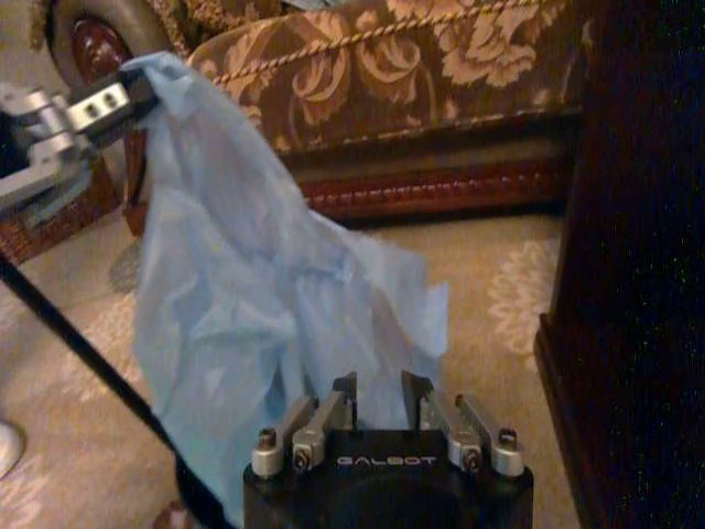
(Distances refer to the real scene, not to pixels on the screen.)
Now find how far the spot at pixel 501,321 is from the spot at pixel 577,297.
roughly 18.9 centimetres
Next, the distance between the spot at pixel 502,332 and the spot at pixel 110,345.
roughly 97.2 centimetres
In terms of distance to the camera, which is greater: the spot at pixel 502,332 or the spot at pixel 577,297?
the spot at pixel 502,332
